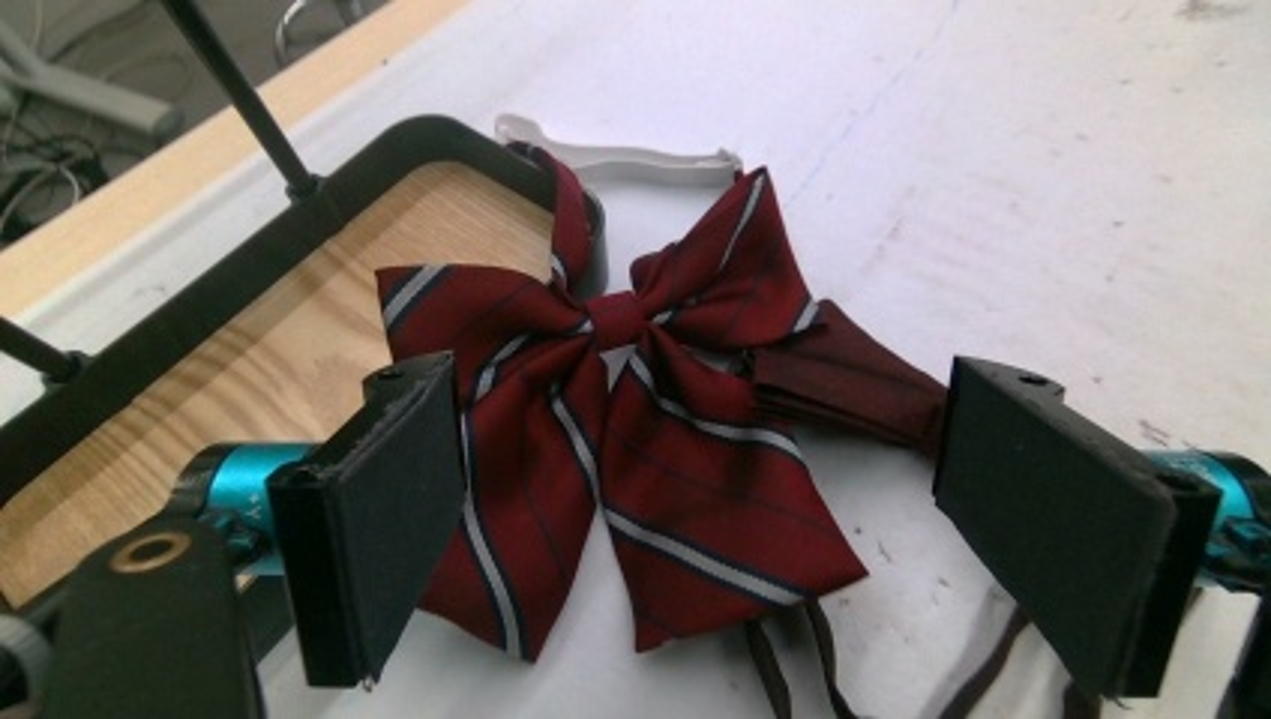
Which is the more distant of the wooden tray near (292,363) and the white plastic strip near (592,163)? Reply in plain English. The white plastic strip lies farther out.
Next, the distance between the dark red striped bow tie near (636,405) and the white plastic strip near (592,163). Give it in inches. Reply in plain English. Looks like 4.6 inches.
